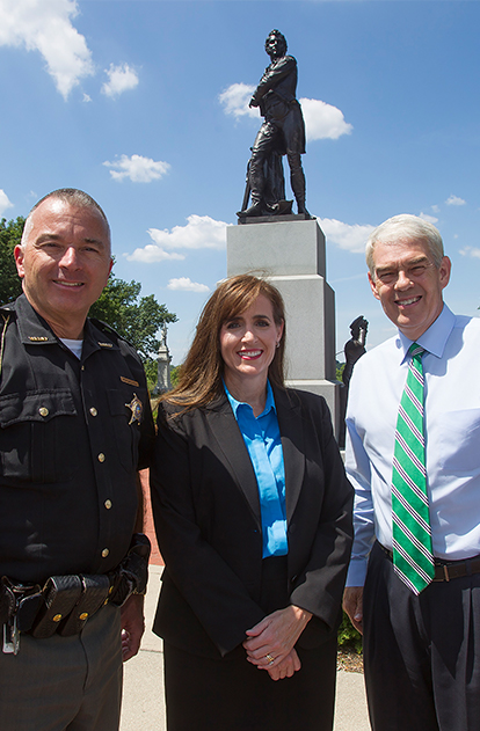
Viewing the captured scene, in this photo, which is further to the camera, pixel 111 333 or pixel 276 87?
pixel 276 87

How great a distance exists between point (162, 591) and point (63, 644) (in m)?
0.47

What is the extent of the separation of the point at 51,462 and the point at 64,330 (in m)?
0.51

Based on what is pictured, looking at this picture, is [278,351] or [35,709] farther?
[278,351]

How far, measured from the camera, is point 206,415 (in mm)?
2033

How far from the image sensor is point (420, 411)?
1938mm

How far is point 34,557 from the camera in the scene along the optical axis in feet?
4.91

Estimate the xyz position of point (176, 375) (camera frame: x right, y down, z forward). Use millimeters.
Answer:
(-328, 54, 2568)

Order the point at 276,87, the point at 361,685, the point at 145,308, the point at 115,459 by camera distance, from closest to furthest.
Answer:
the point at 115,459, the point at 361,685, the point at 276,87, the point at 145,308

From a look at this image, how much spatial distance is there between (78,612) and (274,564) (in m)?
0.71

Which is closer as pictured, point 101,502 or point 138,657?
point 101,502

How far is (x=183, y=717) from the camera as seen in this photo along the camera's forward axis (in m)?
1.83

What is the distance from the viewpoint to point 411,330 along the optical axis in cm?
210

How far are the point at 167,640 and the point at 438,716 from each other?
3.32ft

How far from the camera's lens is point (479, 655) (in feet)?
5.58

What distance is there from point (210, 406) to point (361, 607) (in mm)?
1174

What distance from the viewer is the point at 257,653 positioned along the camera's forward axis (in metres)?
1.72

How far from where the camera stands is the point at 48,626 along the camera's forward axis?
4.91 ft

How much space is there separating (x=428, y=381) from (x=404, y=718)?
128 centimetres

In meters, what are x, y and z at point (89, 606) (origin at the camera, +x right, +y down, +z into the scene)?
(-0.48, 0.77, 1.58)

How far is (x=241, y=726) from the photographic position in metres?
1.80

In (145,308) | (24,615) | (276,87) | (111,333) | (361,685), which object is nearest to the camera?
(24,615)

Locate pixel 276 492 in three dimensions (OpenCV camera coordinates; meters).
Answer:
(0.14, 0.49, 1.92)
